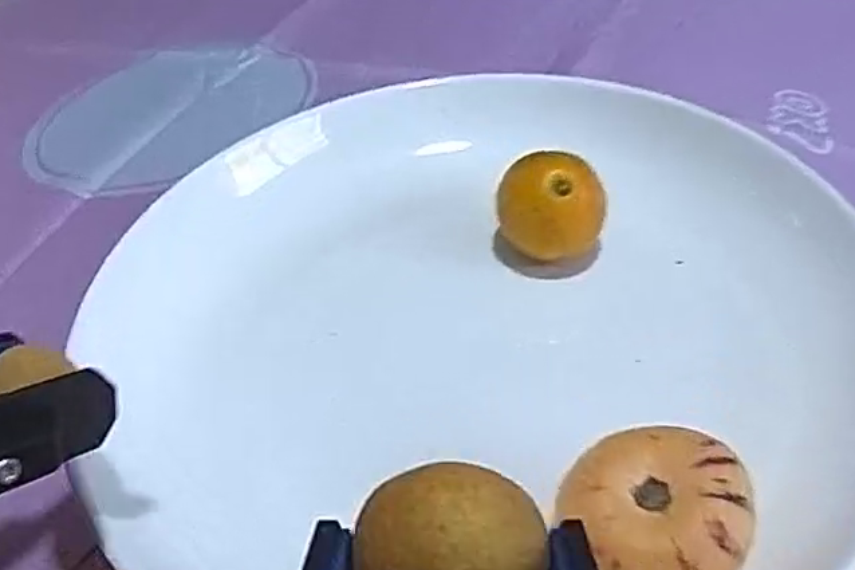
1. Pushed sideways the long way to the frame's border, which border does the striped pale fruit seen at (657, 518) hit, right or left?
Left.
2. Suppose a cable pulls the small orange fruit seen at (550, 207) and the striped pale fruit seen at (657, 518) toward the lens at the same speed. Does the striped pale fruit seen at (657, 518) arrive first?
Yes.
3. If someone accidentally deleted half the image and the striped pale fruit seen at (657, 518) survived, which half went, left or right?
Left.
